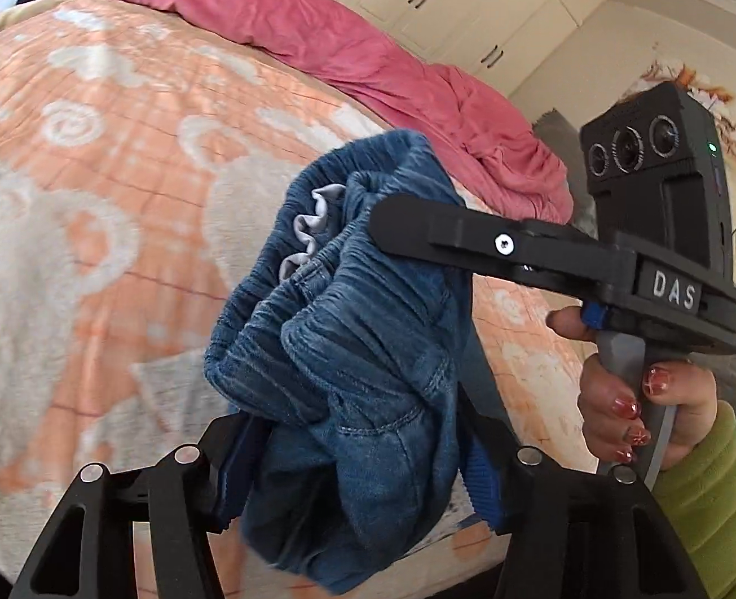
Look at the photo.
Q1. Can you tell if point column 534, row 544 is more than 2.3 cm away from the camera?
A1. Yes

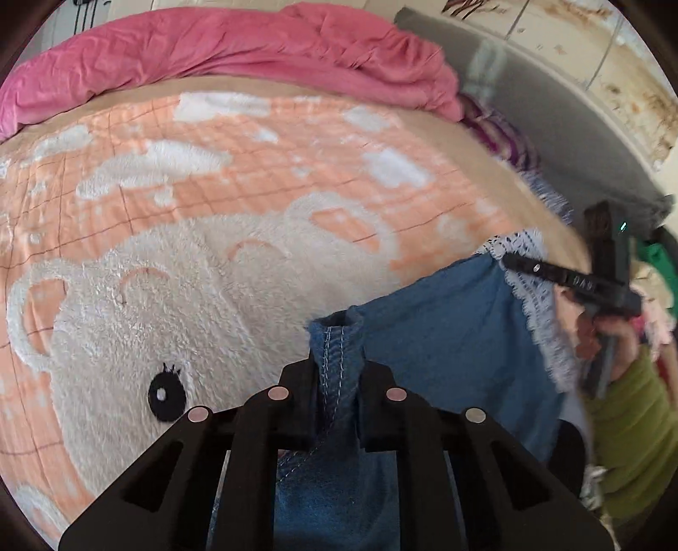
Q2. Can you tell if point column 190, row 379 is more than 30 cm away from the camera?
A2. No

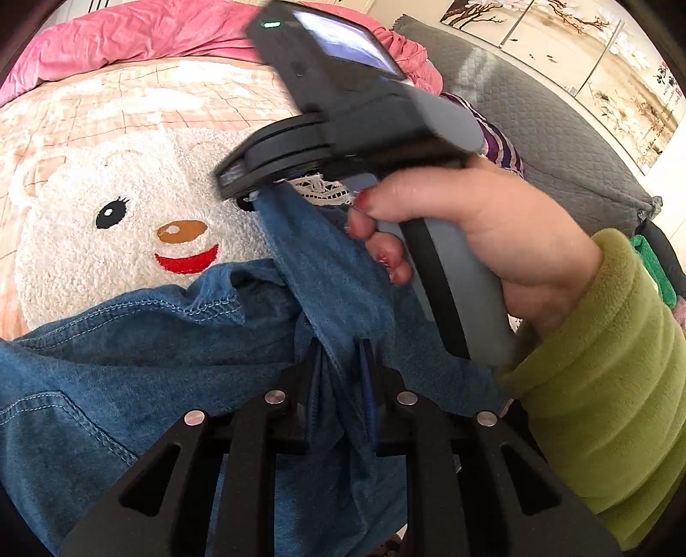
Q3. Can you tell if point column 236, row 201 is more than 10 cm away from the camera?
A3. Yes

